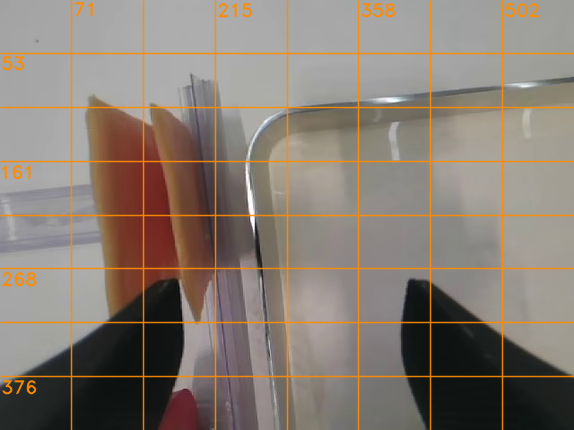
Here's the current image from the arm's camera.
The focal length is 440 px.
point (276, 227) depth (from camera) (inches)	10.1
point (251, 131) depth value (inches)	10.0
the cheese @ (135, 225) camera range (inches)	7.1
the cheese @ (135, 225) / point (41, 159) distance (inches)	4.8
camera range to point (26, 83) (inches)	10.2
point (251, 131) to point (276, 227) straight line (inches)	2.3
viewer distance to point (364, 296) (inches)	10.2
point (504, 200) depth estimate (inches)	9.9
